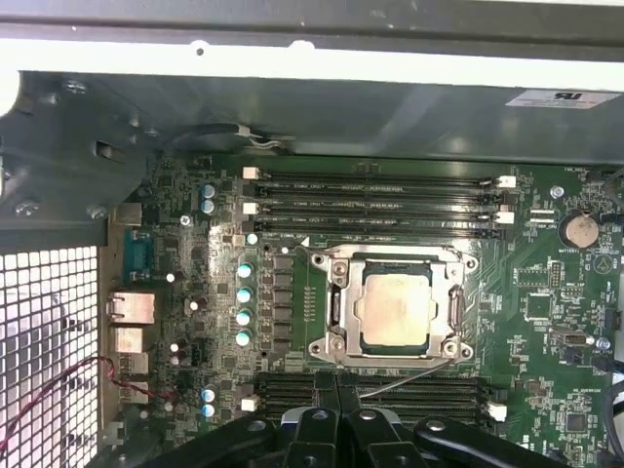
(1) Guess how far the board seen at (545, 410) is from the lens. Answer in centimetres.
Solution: 24.4
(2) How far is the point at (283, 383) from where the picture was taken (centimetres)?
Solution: 23.9
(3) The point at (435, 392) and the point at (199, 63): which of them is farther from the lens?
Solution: point at (435, 392)
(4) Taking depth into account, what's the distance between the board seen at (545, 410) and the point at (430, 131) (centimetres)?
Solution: 19.8
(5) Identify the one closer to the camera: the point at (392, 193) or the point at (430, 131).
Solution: point at (430, 131)
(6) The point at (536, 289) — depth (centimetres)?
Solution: 24.1
